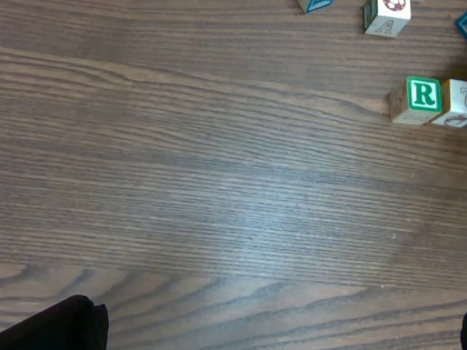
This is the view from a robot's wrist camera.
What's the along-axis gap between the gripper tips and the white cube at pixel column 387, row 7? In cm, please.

27.3 cm

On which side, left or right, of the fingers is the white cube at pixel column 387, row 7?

right

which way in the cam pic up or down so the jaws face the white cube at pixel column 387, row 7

up

